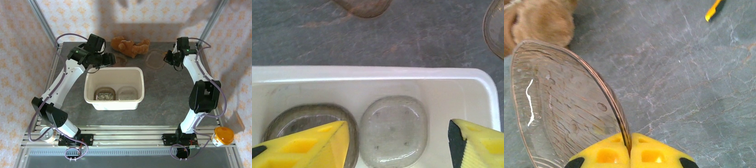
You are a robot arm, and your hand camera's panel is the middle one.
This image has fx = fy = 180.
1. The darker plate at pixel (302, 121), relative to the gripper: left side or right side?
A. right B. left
B
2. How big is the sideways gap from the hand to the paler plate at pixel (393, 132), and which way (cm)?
Left 0.9 cm.
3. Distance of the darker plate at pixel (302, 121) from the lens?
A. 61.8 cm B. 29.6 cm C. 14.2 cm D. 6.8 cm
B
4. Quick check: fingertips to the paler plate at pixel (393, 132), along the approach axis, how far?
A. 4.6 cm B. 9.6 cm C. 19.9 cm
C
